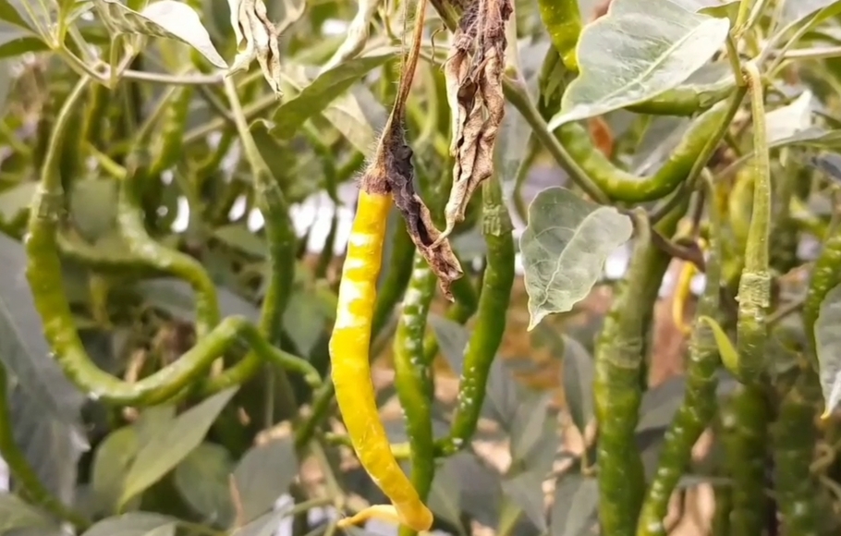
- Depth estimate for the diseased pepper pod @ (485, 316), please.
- 46.4 centimeters.
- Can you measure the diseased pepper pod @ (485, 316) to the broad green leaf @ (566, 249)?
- 7.2 centimeters.
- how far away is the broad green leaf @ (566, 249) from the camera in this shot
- 40.0 centimeters.
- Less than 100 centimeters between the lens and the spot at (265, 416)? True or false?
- True.
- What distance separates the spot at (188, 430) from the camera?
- 53.8 centimeters.
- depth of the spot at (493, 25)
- 32.0 centimeters.
